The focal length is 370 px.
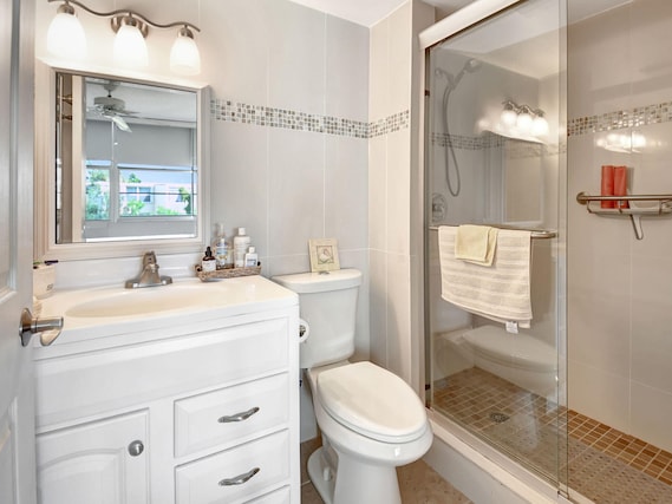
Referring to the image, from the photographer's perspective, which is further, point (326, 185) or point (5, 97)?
point (326, 185)

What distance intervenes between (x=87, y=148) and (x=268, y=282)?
799mm

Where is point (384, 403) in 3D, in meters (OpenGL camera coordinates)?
(0.17, -0.54, -1.31)

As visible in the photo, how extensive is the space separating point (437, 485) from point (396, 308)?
79cm

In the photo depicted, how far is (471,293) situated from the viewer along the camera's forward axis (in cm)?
158

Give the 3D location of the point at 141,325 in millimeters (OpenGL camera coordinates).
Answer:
(-501, -188, -949)

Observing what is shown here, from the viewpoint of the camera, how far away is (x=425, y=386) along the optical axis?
1835 mm

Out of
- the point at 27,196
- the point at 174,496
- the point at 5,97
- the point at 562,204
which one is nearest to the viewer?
the point at 5,97

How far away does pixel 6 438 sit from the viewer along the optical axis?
0.56 metres

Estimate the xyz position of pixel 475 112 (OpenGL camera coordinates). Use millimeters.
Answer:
(621, 620, -1624)

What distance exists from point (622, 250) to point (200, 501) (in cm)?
215

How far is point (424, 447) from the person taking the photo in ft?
3.84

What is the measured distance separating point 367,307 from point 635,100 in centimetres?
167

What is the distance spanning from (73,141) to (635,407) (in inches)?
109

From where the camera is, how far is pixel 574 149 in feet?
6.62

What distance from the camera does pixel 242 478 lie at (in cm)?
113

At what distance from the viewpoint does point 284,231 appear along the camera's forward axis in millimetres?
1735

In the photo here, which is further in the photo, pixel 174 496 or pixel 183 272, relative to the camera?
pixel 183 272

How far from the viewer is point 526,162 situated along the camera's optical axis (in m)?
1.43

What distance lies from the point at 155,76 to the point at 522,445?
2.04m

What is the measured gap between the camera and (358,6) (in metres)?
1.74

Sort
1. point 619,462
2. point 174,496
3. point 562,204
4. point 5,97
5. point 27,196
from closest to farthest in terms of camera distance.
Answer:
point 5,97 < point 27,196 < point 174,496 < point 562,204 < point 619,462

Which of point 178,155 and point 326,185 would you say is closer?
point 178,155
